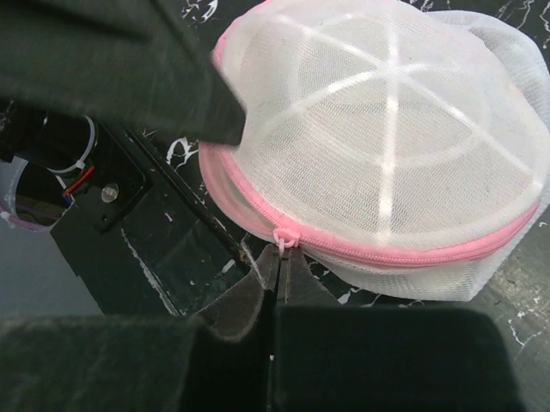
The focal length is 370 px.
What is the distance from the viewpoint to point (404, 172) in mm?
137

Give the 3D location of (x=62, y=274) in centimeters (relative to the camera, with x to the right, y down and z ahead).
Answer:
(-19.9, 6.5, 36.3)

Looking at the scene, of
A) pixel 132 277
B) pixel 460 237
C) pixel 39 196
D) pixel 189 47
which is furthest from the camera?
pixel 39 196

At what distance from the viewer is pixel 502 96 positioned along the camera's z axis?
0.148m

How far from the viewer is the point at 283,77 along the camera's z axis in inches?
6.25

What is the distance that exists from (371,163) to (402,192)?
0.016 m

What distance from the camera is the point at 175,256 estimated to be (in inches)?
12.66

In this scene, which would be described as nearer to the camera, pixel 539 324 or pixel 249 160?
pixel 249 160

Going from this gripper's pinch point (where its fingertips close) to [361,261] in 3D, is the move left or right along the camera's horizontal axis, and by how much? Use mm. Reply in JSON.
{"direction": "right", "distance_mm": 29}

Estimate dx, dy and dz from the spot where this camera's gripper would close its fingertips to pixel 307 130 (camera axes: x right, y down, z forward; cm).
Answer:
(1.0, -4.9, -0.2)

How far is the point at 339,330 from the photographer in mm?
32

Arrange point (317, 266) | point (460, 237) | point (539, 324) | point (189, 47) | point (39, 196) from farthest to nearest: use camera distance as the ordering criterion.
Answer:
point (39, 196), point (317, 266), point (539, 324), point (460, 237), point (189, 47)

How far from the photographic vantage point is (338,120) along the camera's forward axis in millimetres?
146

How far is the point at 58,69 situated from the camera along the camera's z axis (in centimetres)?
9.2

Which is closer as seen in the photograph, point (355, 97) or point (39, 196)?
point (355, 97)

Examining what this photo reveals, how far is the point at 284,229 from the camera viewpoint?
0.136 metres

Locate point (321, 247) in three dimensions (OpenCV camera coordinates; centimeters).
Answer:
(1.7, 1.5, 13.5)

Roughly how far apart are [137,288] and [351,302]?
0.602 ft

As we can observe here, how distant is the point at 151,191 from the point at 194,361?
0.327 m

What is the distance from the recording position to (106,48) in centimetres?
9.4

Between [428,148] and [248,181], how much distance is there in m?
0.070

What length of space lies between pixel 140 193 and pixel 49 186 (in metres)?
0.124

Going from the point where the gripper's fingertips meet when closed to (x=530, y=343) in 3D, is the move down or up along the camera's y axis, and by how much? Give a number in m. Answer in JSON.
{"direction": "down", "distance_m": 0.063}

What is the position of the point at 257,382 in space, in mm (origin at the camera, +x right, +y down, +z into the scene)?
(-3, 33, 69)

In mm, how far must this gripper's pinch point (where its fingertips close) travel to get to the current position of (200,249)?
178

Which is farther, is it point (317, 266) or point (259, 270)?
point (317, 266)

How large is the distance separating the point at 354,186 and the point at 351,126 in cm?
2.5
